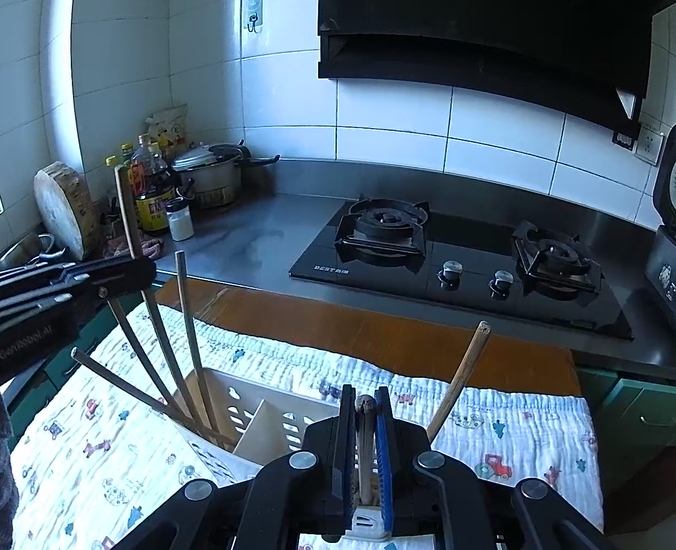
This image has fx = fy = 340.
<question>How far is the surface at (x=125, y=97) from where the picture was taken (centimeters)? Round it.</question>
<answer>84</answer>
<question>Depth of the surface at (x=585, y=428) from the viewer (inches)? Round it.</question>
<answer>13</answer>
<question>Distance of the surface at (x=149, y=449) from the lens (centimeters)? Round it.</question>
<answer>33</answer>
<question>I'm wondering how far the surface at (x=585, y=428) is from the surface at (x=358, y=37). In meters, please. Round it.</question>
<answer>1.00</answer>
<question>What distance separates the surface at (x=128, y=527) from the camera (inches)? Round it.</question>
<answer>9</answer>
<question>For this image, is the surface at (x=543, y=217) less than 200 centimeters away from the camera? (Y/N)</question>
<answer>Y</answer>
